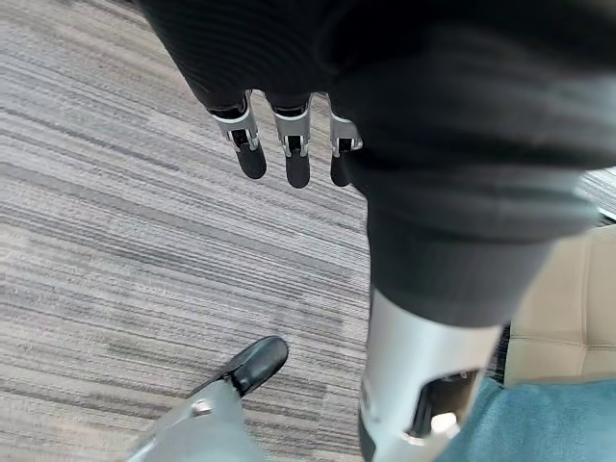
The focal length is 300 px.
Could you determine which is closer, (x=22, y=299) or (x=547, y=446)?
(x=547, y=446)

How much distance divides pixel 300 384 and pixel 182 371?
209 mm

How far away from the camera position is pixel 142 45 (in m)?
0.61

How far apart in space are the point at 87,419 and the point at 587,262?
3.134ft

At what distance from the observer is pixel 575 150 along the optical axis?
48mm

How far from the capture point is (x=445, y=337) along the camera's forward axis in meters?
0.07

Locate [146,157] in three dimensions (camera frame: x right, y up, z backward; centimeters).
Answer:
(-31.3, 17.0, -56.5)

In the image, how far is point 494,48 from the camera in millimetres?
43

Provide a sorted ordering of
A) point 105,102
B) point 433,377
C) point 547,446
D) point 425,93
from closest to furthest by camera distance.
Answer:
point 425,93 < point 433,377 < point 547,446 < point 105,102

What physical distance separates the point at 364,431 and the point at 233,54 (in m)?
0.11

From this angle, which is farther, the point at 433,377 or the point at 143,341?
the point at 143,341

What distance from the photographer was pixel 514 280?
5.9cm

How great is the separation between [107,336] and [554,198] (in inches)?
23.67

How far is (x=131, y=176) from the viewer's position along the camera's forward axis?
0.55 meters

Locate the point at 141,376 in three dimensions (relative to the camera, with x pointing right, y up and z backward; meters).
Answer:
(-0.282, -0.210, -0.494)

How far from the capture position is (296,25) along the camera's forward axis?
0.06 meters

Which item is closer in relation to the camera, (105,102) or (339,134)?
(339,134)

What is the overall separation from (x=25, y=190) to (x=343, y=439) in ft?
2.31

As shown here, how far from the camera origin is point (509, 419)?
0.42 meters

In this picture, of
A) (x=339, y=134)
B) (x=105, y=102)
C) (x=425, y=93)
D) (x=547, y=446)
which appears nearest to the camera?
(x=425, y=93)

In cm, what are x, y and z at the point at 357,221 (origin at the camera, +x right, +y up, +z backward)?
(9.6, 5.9, -67.0)

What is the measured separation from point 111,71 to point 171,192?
26.7 centimetres

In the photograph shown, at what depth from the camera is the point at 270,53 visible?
0.230ft
